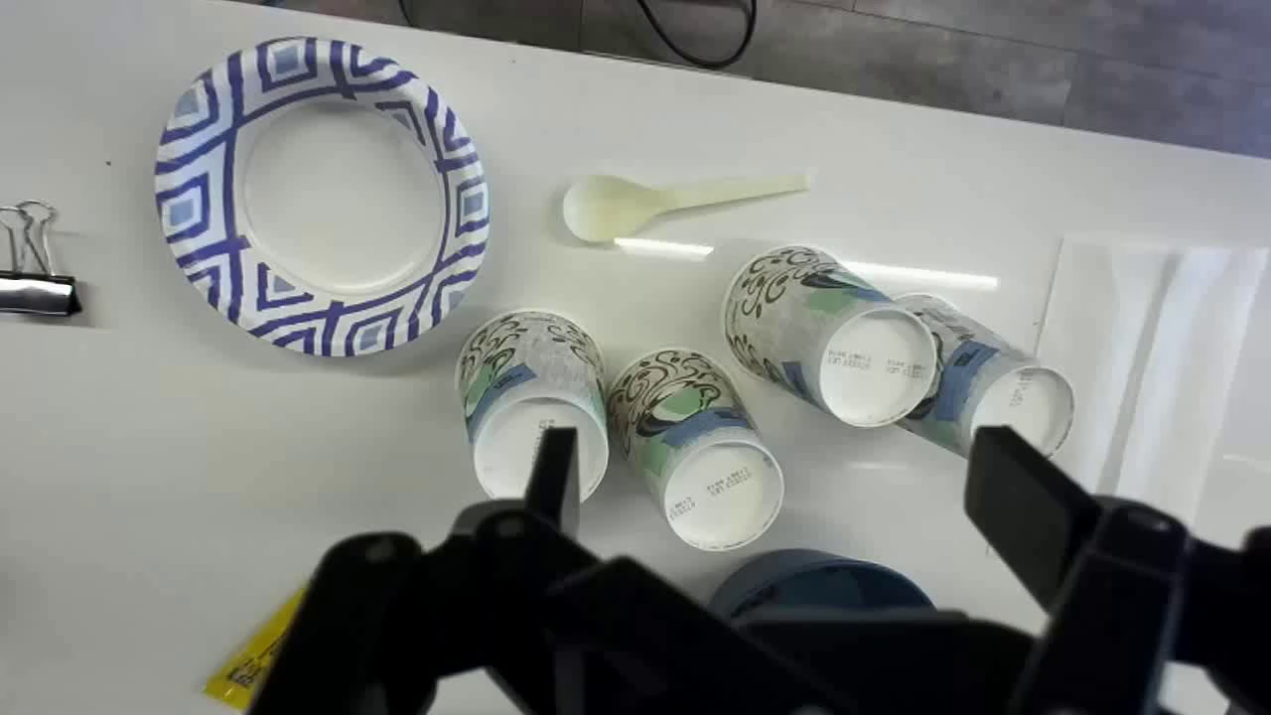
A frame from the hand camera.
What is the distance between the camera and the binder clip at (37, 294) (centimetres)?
36.1 cm

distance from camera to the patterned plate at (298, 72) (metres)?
0.340 m

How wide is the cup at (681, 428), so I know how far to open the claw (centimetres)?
6.0 cm

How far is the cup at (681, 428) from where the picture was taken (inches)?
14.1 in

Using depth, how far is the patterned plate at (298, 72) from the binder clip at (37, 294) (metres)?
0.173 m

